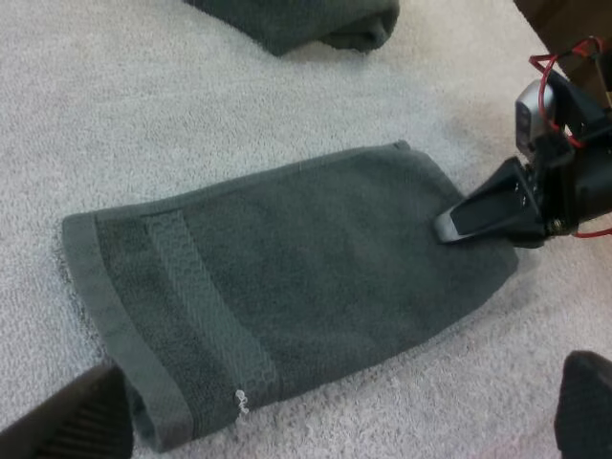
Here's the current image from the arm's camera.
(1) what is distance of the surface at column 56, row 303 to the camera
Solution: 12.7 inches
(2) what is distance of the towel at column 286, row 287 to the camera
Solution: 14.4 inches
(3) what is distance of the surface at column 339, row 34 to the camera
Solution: 20.0 inches
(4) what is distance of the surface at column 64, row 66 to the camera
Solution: 15.6 inches
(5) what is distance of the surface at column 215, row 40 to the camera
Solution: 18.2 inches
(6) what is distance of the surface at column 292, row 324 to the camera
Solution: 14.1 inches
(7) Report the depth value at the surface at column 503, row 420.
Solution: 15.9 inches
